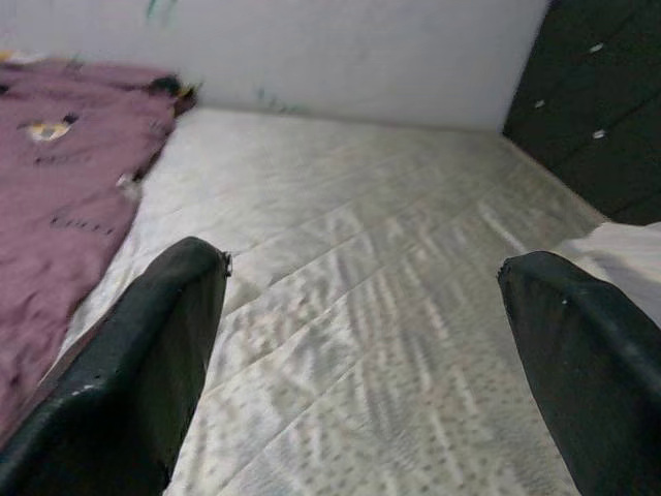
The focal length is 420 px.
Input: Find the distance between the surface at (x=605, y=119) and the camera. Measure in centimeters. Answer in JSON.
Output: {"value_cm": 103.6}
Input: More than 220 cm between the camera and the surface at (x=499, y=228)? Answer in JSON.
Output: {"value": false}
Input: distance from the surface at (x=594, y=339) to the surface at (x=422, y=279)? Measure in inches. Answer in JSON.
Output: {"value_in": 26.7}
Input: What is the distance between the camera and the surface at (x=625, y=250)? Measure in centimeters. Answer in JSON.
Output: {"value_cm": 69.1}
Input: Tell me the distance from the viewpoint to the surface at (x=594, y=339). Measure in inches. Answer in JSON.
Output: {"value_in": 2.7}
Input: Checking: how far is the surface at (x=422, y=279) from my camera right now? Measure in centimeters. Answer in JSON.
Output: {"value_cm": 73.4}
